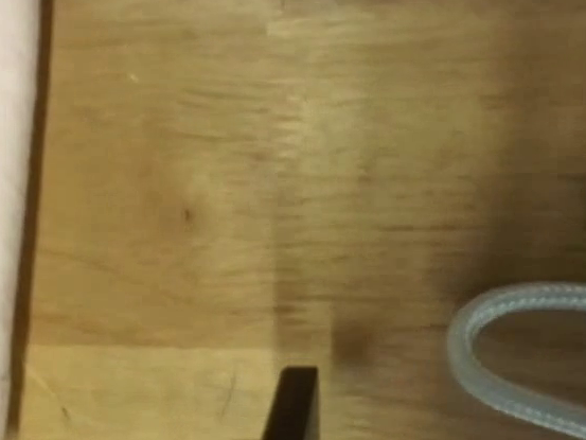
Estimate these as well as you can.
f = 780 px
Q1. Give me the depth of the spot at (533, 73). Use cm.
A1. 16.3cm, roughly.

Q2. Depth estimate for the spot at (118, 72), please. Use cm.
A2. 18.3cm.

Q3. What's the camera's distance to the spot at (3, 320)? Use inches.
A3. I'd say 7.6in.

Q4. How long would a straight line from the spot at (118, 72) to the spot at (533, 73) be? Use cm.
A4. roughly 9.1cm

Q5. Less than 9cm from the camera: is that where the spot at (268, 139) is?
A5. no

